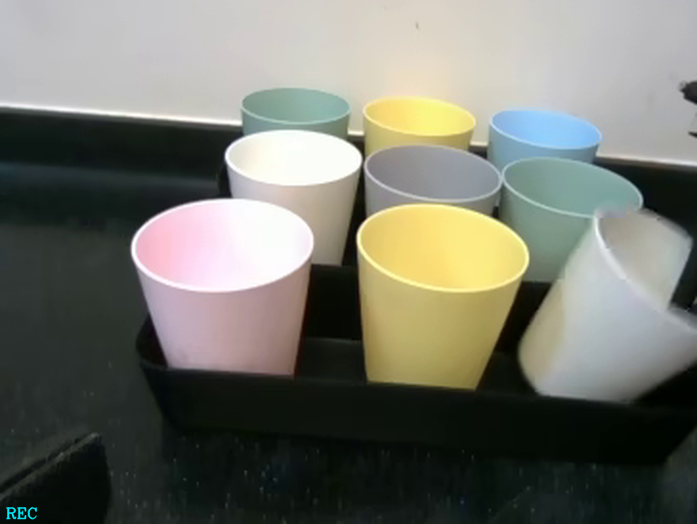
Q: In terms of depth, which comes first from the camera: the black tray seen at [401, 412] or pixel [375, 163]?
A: The black tray seen at [401, 412]
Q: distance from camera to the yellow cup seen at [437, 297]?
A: 25.0cm
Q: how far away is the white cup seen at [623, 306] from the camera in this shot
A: 24.8cm
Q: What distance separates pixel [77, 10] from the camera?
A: 49.7cm
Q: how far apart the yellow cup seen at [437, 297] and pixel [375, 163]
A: 13.8cm
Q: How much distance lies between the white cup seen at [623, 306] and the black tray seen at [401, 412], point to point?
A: 10.4cm
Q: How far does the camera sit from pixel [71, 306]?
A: 37.4cm
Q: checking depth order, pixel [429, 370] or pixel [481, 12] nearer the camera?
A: Pixel [429, 370]
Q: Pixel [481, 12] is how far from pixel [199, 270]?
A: 29.4cm
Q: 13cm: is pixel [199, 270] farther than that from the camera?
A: Yes
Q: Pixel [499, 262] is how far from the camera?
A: 29.0cm
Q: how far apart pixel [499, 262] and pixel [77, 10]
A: 40.2cm
